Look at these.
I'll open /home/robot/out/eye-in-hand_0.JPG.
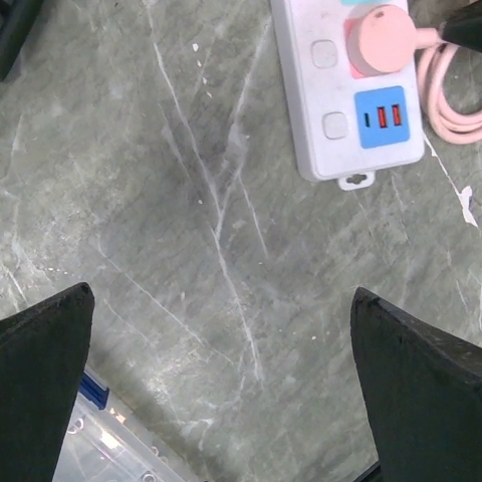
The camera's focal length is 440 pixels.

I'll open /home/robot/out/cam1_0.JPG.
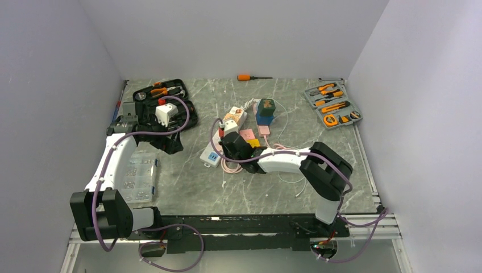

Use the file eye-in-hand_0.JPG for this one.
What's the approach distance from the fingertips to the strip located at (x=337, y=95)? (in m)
approximately 0.151 m

